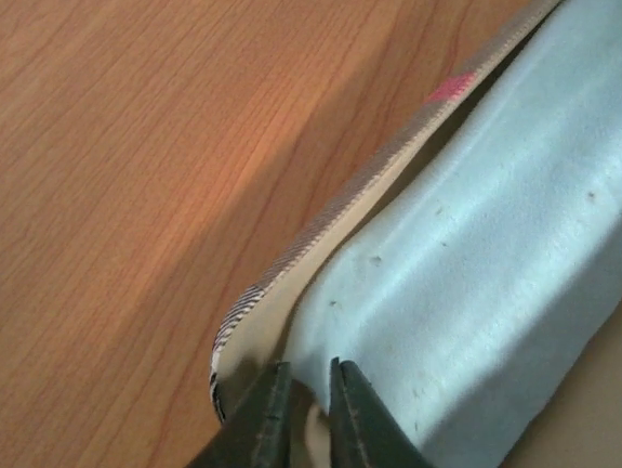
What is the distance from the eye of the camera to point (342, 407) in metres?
0.070

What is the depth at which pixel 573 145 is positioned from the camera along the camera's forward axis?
4.61 inches

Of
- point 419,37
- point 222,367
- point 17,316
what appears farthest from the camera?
point 419,37

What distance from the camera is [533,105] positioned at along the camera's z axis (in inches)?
4.58

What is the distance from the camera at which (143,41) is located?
0.550 feet

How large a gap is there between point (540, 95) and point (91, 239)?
14.6 centimetres

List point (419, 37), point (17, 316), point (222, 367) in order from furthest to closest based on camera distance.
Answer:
point (419, 37), point (17, 316), point (222, 367)

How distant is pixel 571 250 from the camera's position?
0.113m

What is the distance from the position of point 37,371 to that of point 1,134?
9.3 centimetres

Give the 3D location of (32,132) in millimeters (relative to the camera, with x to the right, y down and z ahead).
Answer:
(-106, -39, 159)

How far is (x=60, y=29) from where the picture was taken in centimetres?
17.4

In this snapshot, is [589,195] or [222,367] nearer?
[222,367]

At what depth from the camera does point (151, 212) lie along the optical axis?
0.471 ft

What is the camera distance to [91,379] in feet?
0.419

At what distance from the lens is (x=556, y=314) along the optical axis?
0.112 m

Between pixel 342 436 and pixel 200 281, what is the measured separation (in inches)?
3.24

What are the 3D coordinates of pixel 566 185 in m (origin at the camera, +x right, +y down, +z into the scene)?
(0.069, -0.013, 0.115)

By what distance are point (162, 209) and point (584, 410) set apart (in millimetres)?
137

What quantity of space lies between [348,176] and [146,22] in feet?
0.356

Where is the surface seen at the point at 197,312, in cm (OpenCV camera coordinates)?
(-3.5, 2.4, 13.2)

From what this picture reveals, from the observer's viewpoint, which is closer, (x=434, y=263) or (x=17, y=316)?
(x=434, y=263)

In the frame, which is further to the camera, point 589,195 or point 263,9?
point 263,9

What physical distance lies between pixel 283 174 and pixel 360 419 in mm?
94
